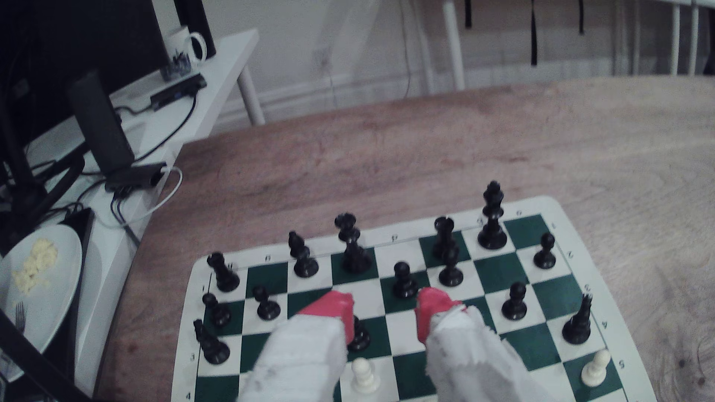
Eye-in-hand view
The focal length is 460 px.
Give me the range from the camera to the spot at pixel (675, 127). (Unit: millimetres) 404
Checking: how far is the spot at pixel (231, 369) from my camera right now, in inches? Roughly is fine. 11
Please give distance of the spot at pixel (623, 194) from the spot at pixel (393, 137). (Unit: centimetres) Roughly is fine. 23
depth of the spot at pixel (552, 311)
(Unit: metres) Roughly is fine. 0.28
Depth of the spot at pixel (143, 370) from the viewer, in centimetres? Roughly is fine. 29
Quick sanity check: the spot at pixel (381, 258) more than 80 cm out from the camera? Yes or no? no
